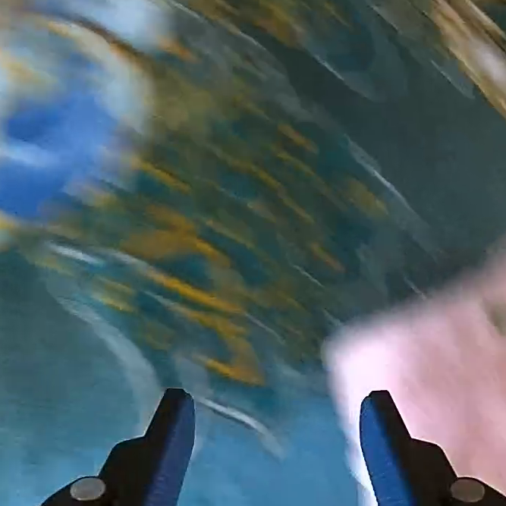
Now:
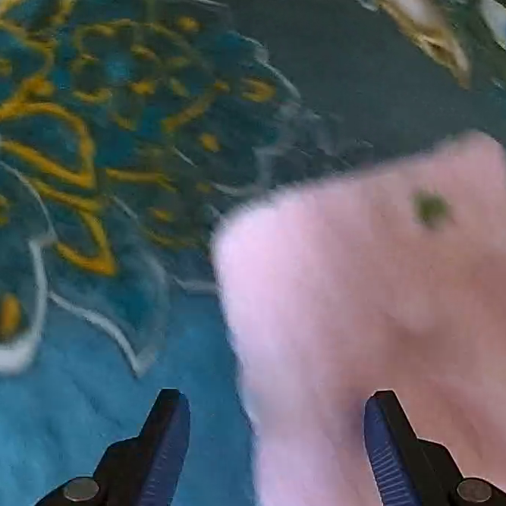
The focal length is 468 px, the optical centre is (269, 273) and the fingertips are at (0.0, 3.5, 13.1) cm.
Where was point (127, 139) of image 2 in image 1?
[256, 261]
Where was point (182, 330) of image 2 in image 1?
[306, 419]
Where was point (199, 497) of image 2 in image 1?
out of view
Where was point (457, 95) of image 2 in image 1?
out of view
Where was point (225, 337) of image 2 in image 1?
[336, 422]
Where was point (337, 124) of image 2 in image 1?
[436, 217]
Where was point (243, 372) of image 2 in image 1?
[351, 447]
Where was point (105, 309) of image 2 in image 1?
[248, 409]
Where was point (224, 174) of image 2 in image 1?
[338, 283]
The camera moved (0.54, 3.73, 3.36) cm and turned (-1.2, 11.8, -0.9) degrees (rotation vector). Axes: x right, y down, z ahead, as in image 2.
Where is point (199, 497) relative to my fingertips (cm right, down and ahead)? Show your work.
Same point in image 1: out of view, so can't triangulate
Depth ≈ 14.4 cm
Right of the camera ≈ -2.4 cm
Down from the camera ≈ 7.6 cm
Offset = (right, down, depth) - fingertips = (-2.4, 7.6, 14.4) - (0.0, 3.5, 13.1) = (-2.4, 4.1, 1.3) cm
Between the fingers? no
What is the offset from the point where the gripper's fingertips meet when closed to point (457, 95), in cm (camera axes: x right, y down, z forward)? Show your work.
Same point in image 1: out of view, so can't triangulate
Depth ≈ 28.2 cm
Right of the camera ≈ 12.7 cm
Down from the camera ≈ -12.0 cm
Offset = (right, down, depth) - fingertips = (12.7, -12.0, 28.2) - (0.0, 3.5, 13.1) = (12.7, -15.5, 15.1) cm
Between the fingers? no
